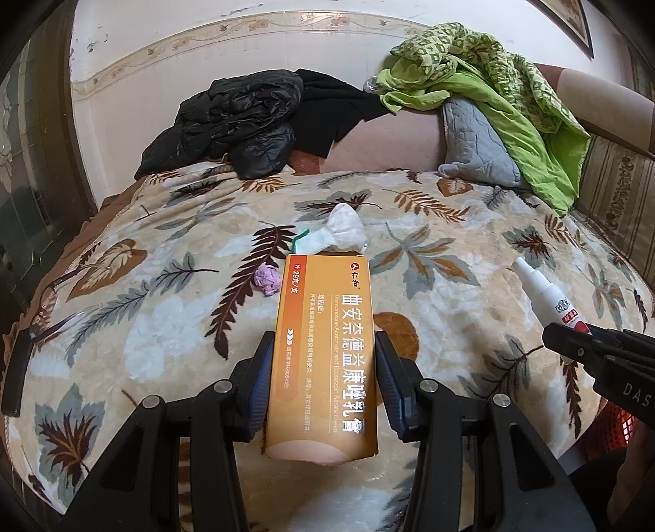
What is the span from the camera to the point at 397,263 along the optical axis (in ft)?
0.994

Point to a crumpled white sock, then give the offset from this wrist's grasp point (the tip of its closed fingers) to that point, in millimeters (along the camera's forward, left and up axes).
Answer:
(340, 235), offset (164, -17, 79)

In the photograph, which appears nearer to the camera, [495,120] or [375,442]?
[375,442]

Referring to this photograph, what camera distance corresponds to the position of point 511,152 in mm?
530

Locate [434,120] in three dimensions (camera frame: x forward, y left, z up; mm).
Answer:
(636, -339, 482)

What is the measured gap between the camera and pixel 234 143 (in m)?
0.540

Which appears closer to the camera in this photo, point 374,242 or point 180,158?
point 374,242

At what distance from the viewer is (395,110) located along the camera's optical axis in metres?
0.622

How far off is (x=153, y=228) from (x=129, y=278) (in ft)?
0.459

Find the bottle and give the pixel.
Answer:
(545,295)

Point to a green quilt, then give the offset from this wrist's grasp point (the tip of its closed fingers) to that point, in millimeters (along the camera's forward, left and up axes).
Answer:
(504, 94), offset (388, -593, 631)

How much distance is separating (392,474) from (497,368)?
0.130m

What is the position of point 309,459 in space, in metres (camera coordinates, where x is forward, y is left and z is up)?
(0.078, 0.006, -0.072)

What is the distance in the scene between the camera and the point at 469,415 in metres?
0.064

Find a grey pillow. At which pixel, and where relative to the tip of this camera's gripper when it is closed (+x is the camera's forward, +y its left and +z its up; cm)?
(475,143), offset (40.6, -40.9, 39.0)

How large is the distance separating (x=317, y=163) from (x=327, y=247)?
44.0 centimetres

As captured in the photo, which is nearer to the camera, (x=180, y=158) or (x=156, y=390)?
(x=156, y=390)

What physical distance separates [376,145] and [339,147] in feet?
0.349

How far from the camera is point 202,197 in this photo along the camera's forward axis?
458mm

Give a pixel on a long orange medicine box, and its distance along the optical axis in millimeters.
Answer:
(326, 348), 107 millimeters

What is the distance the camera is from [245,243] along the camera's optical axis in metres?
0.337

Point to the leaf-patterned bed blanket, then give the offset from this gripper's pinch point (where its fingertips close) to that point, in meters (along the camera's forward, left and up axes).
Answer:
(450, 295), offset (0.125, -0.138, 0.010)

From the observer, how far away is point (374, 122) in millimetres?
618
